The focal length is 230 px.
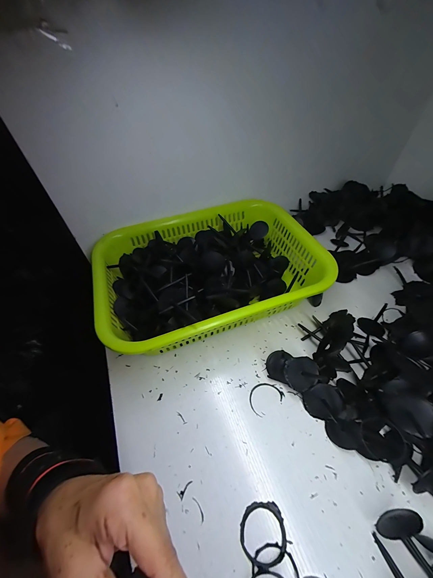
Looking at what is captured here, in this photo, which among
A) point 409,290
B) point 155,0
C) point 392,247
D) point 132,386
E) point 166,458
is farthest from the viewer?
point 392,247

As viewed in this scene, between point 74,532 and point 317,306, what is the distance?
0.404m

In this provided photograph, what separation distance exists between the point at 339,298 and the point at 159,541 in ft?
1.370

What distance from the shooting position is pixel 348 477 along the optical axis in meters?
0.268

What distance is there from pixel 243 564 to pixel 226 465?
3.09 inches

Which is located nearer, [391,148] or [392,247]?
[392,247]

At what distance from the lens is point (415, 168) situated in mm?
571

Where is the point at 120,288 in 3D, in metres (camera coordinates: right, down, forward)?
(-0.156, -0.001, 0.378)

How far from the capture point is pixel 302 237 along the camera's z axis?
1.350 feet

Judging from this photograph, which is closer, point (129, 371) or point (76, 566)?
point (76, 566)

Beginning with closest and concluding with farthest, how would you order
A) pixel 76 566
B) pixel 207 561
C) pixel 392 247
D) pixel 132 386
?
1. pixel 76 566
2. pixel 207 561
3. pixel 132 386
4. pixel 392 247

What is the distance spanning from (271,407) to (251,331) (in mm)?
117

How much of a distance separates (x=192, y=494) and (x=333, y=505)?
154mm

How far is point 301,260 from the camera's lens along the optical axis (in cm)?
42.1

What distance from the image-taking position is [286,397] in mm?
324

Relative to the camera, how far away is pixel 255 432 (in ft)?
0.978

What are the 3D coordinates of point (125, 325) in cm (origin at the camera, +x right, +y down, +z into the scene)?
(-13.5, 5.4, 34.3)

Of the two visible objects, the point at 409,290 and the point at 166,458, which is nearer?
the point at 166,458

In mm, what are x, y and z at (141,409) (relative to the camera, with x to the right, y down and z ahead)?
(-102, 164, 316)

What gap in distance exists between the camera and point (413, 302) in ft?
1.194

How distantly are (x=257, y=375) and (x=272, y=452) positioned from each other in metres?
0.094

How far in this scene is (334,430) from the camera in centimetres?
29.4

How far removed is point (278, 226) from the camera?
1.534 feet
